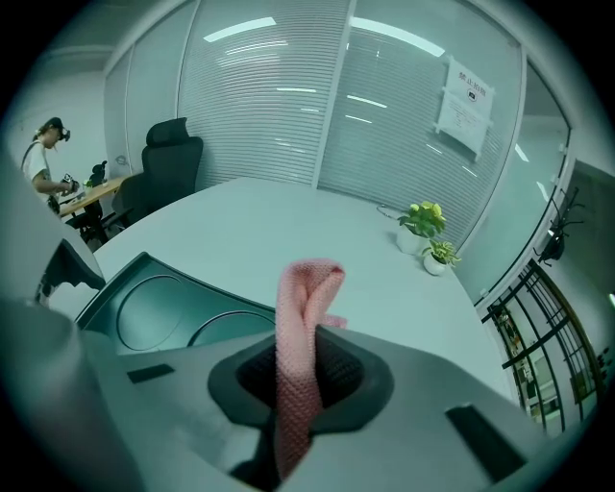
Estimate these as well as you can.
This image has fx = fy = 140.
The depth of the point at (x=366, y=218) is 50.8 cm.
The photo places the point at (x=356, y=175) at a depth of 68.2 cm.
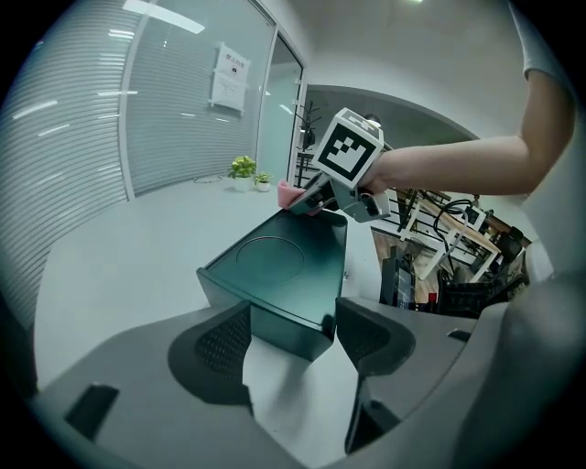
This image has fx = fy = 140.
The depth of the point at (x=334, y=261) is 13.1 cm.
The photo places the point at (x=179, y=269) at a depth of 19.0 cm.
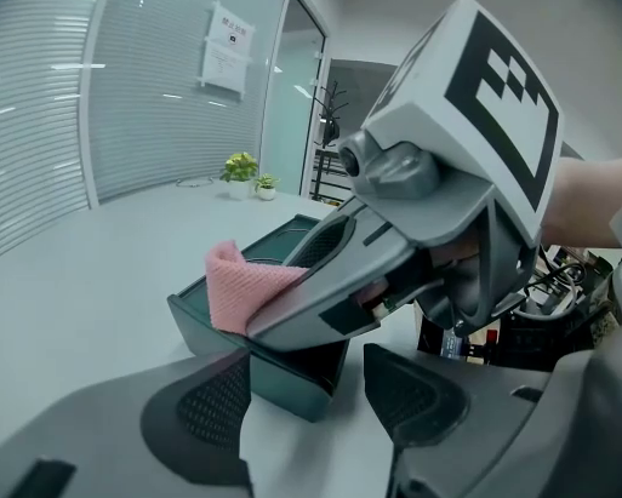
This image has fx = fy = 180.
The depth of the point at (x=268, y=272) is 10.6 cm.
The photo places the point at (x=167, y=169) at a depth of 67.7 cm.
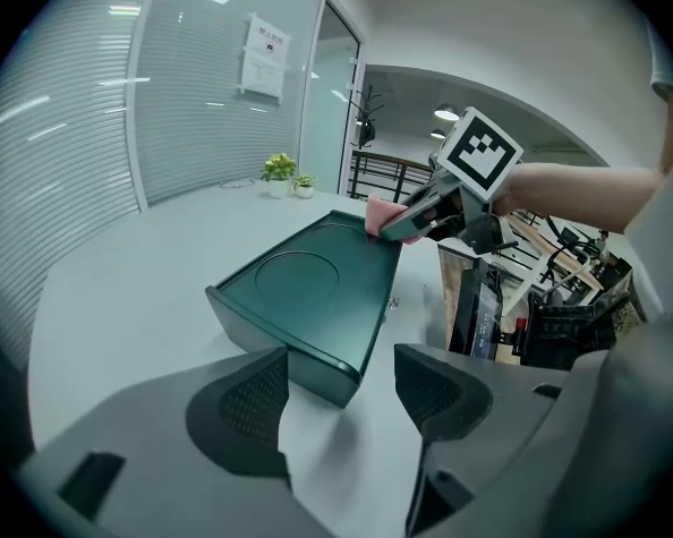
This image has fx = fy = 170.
The depth of the point at (x=445, y=281) is 149.5 cm.
The photo places the point at (x=380, y=124) at a depth of 259.0 cm.
